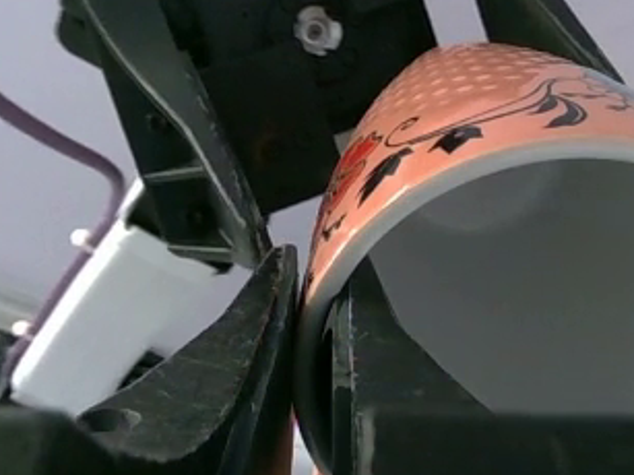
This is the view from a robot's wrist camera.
[INFO] farther object (pixel column 42, row 393 | pixel column 403, row 244): pixel column 42, row 393
[INFO] est. distance pixel column 273, row 44 to pixel column 521, row 15 (mm): 82
[INFO] estimated 3D distance, pixel column 515, row 182 to pixel column 403, row 244 (mm): 31
[INFO] camera depth of pixel column 515, row 182 (mm): 192
[INFO] pixel column 286, row 157 observed depth (mm): 254
[INFO] pixel column 25, row 366 distance from pixel column 286, row 157 (mm): 291
[INFO] sensor-to-pixel column 273, row 44 distance (mm): 259
